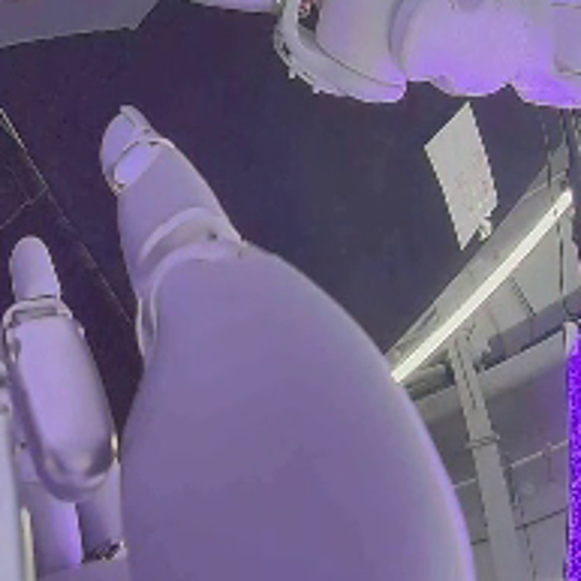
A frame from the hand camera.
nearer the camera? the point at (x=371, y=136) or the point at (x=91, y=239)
the point at (x=91, y=239)

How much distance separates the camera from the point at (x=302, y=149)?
108.0 centimeters

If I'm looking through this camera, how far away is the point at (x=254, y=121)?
102.0 centimeters

